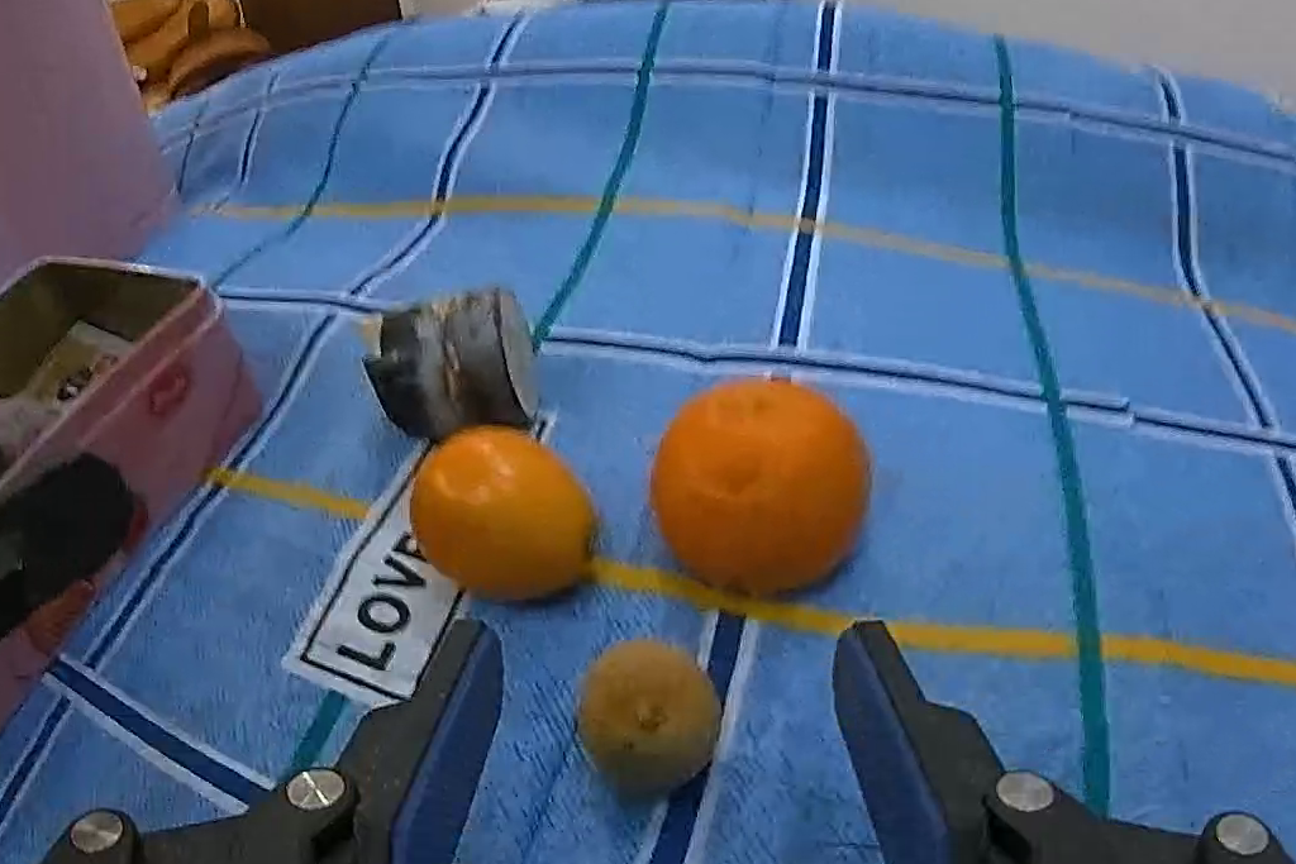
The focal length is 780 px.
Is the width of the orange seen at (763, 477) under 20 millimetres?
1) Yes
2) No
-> 2)
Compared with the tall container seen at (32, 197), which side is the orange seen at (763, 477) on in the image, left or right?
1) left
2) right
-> 2)
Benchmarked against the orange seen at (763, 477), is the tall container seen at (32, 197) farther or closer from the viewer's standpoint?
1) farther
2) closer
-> 1)
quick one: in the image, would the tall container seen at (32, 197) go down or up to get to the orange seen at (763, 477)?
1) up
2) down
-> 2)
